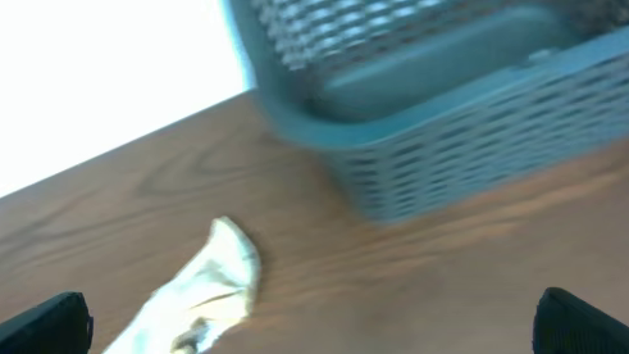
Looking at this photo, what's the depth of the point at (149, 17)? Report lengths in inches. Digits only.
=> 19.4
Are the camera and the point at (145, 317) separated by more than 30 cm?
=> yes
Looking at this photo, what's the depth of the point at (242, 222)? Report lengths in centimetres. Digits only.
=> 55.2
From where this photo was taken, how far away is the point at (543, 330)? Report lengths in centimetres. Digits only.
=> 9.5
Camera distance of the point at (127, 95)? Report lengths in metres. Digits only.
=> 0.579
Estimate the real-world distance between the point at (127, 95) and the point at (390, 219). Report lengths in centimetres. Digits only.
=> 40.3
